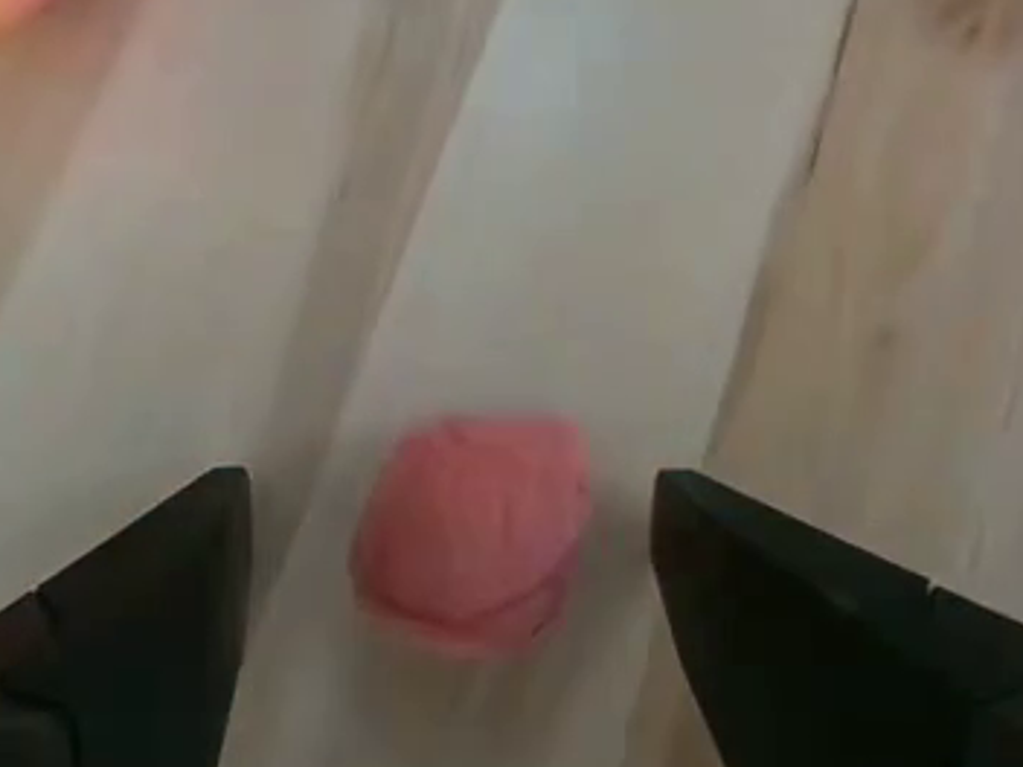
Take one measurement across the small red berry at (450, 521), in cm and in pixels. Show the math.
Real size: about 2.3 cm
Endpoints: (371, 500), (576, 554)
Apparent size = sqrt((576 - 371)^2 + (554 - 500)^2) = 212 px
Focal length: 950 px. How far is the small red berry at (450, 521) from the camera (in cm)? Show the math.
Depth = focal length * real size / apparent size = 950 * 2.3 / 212 = 10.3 cm
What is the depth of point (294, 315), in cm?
12.1
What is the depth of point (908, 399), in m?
0.117
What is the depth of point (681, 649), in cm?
9.7
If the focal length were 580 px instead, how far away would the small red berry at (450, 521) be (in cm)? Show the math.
Depth = focal length * real size / apparent size = 580 * 2.3 / 212 = 6.3 cm
